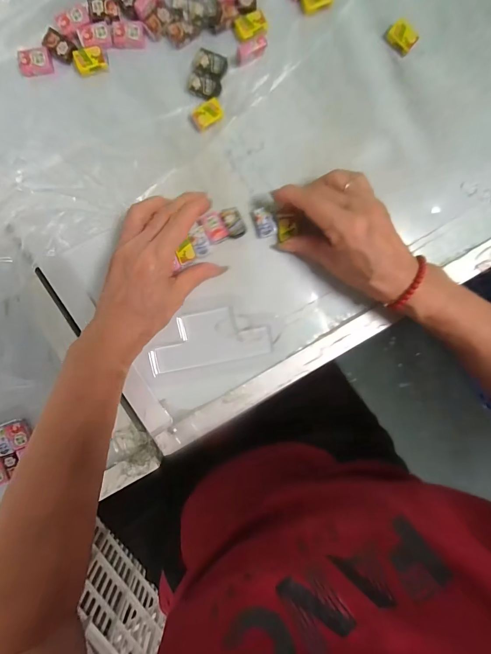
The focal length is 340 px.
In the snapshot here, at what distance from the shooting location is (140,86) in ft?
0.98

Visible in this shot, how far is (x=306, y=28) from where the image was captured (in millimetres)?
304

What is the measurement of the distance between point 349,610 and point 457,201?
34.4 centimetres

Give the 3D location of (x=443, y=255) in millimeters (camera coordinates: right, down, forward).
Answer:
(192, -70, 327)

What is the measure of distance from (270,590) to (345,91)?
40.0cm

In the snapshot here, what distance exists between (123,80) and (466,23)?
0.32 meters

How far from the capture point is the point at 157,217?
267 millimetres

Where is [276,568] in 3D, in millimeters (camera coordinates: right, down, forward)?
(20, 155, 216)

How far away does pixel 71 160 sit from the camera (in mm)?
302

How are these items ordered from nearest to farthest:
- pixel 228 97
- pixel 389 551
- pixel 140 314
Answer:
pixel 389 551, pixel 140 314, pixel 228 97

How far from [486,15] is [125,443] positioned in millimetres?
529

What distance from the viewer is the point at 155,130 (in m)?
0.31

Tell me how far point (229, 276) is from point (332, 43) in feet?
0.76

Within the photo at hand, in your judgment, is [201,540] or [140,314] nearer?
[140,314]

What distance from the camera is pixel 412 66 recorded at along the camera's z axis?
31.0 centimetres

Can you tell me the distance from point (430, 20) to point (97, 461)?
476mm

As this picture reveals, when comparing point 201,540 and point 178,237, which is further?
point 201,540

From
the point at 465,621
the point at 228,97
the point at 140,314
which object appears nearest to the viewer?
the point at 465,621

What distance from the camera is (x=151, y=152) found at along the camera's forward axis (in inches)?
12.09

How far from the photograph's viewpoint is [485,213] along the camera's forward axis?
0.33 m

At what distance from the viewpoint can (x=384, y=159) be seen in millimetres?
314

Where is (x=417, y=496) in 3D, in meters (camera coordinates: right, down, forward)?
(0.114, 0.113, 0.223)

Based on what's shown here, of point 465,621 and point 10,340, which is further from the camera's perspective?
point 10,340
